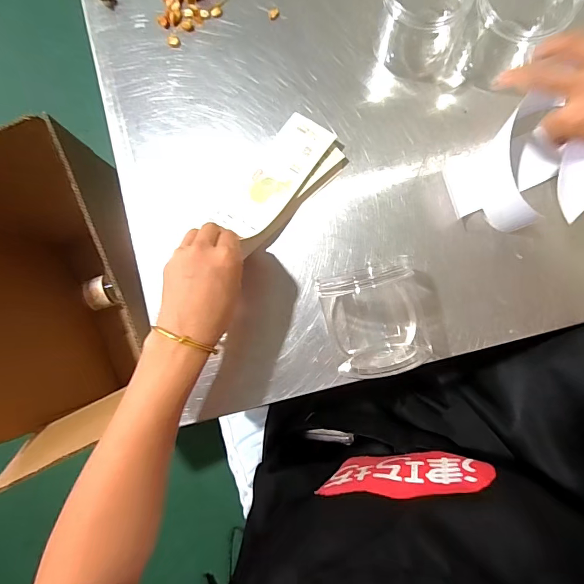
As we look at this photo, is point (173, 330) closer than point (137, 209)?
Yes

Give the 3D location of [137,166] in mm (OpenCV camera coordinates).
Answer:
(-168, -139, 438)

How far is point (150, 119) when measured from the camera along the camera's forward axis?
440 mm

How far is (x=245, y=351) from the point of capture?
1.371ft

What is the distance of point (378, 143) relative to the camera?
1.332ft

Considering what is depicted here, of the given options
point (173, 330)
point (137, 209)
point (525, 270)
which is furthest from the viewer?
point (137, 209)

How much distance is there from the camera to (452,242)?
0.39 meters

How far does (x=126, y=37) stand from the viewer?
441 mm

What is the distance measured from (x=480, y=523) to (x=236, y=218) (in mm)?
318

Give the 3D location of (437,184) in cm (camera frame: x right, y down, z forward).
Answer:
(14.9, -10.9, 39.5)

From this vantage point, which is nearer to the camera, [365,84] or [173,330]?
[173,330]

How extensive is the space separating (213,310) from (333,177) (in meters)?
0.19

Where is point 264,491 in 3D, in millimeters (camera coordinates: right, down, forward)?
(-22, 168, 351)

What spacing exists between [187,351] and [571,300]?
0.36 m

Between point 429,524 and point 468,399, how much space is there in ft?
0.74

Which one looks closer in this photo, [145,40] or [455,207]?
[455,207]

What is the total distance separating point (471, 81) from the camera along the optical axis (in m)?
0.41

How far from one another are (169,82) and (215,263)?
0.841ft

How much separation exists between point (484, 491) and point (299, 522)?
0.13m

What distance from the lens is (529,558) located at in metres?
0.22

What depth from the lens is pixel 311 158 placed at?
0.39 meters

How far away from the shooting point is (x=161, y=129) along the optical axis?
0.44 m

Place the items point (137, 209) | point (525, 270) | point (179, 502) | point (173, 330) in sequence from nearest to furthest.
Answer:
point (173, 330), point (525, 270), point (137, 209), point (179, 502)
